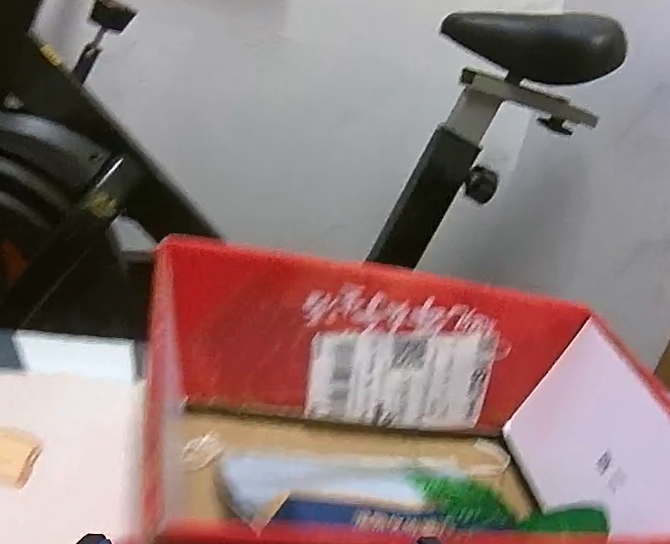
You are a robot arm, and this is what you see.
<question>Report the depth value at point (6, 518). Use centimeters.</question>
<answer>32.4 centimeters</answer>
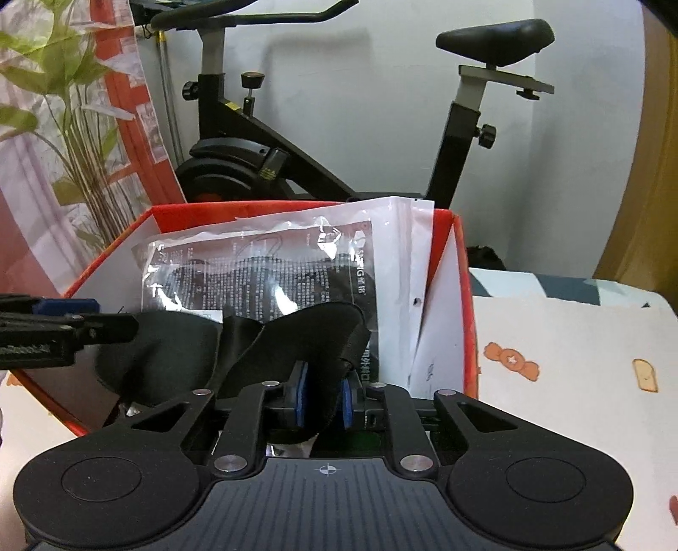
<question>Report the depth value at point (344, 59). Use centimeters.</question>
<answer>71.3 centimeters</answer>
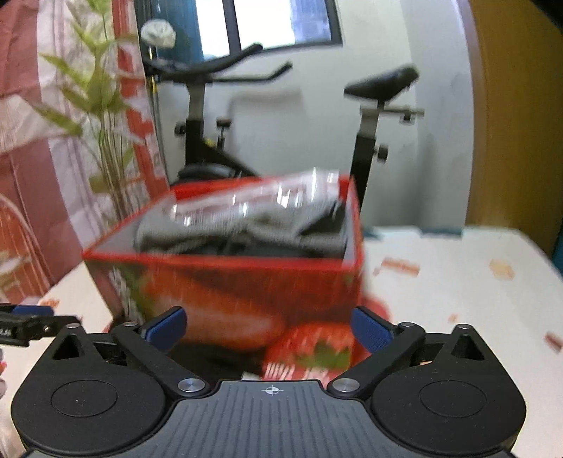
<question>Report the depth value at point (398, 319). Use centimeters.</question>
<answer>27.7 centimeters</answer>
